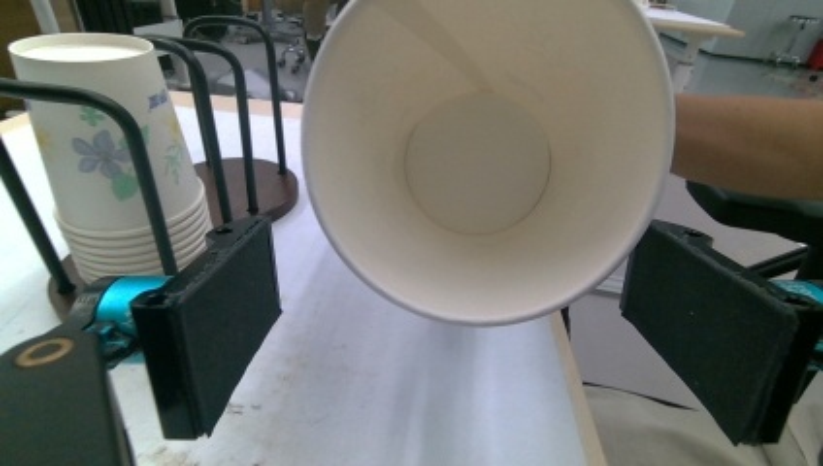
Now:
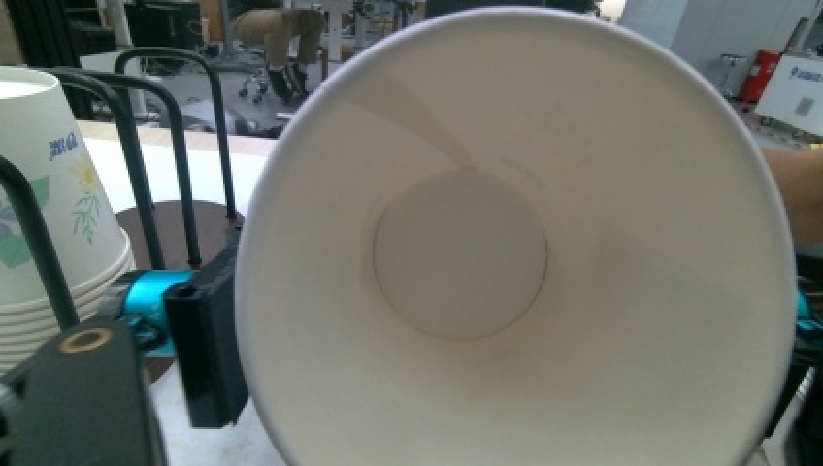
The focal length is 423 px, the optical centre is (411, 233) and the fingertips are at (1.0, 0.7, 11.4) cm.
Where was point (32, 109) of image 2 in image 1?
[133, 69]
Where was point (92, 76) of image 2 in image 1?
[174, 41]
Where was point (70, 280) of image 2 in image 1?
[166, 212]
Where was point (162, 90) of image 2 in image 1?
[228, 53]
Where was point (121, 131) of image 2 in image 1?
[195, 89]
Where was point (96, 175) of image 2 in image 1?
[179, 128]
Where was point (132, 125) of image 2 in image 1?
[205, 83]
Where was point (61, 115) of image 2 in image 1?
[155, 74]
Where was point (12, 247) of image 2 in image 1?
[122, 183]
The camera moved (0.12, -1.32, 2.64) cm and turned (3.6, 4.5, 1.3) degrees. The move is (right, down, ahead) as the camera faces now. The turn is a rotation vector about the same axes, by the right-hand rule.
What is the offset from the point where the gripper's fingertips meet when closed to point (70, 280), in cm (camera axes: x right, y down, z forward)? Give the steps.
Match in image 1: (166, 212)
Lens distortion: small
With the camera's turn undone = (166, 212) rotated by (-3.6, -4.5, -1.3) degrees = (119, 244)
Disparity in x = 119 - 70 = 49 px
Pixels from centre = 119 - 411 = -292 px
Depth = (focal length * move right - pixels from centre * move ahead) / disparity = (423 * 0.12 - (-292) * 2.64) / 49 = (50.76 - (-770.88)) / 49 = 821.64 / 49 = 16.8 cm
Right of the camera ~ -13.7 cm
Down from the camera ~ 1.9 cm
Offset = (right, down, depth) - fingertips = (-13.7, 1.9, 16.8) - (1.0, 0.7, 11.4) = (-14.7, 1.2, 5.4) cm
Would closing now pinch that exact spot? no
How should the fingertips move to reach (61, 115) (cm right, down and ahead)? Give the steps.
Match in image 1: (155, 74)
Lens distortion: small
With the camera's turn undone = (155, 74) rotated by (-3.6, -4.5, -1.3) degrees = (110, 103)
Disparity in x = 110 - 61 = 49 px
Pixels from centre = 110 - 411 = -301 px
Depth = (focal length * move right - pixels from centre * move ahead) / disparity = (423 * 0.12 - (-301) * 2.64) / 49 = (50.76 - (-794.64)) / 49 = 845.4 / 49 = 17.3 cm
Right of the camera ~ -14.5 cm
Down from the camera ~ -4.9 cm
Offset = (right, down, depth) - fingertips = (-14.5, -4.9, 17.3) - (1.0, 0.7, 11.4) = (-15.5, -5.6, 5.9) cm
Would closing now pinch that exact spot? no
